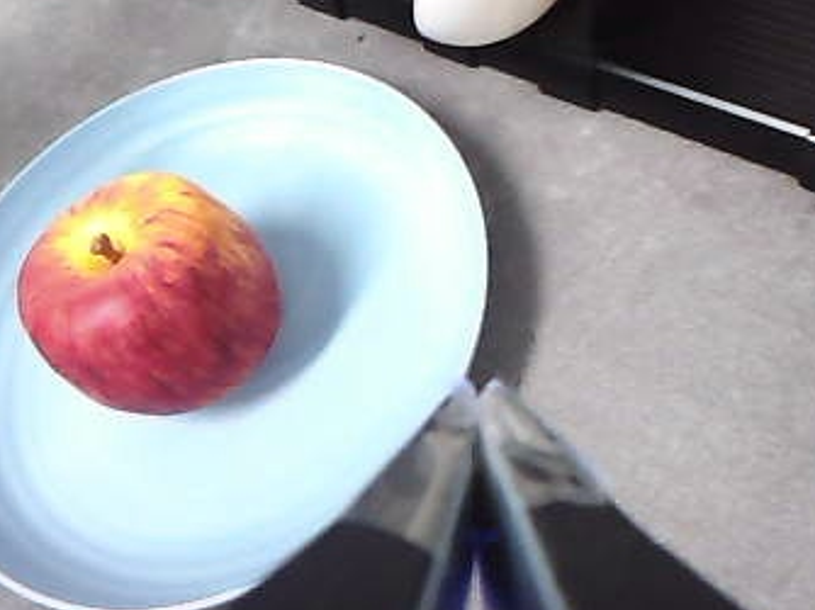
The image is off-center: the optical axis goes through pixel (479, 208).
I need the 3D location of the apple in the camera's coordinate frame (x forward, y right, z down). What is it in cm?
(31.5, -9.5, 2.5)

